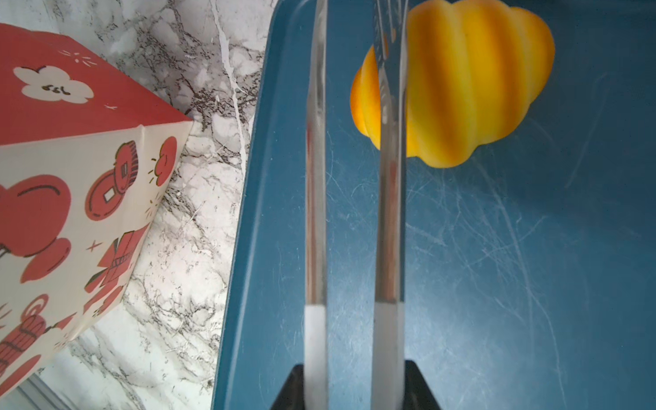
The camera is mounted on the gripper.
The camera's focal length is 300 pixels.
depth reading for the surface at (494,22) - 11.3 cm.
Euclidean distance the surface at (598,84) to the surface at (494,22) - 6.1 cm.
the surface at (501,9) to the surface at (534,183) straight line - 7.5 cm.
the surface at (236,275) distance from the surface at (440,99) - 18.7 cm.
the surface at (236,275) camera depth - 23.4 cm.
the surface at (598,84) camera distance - 12.6 cm.
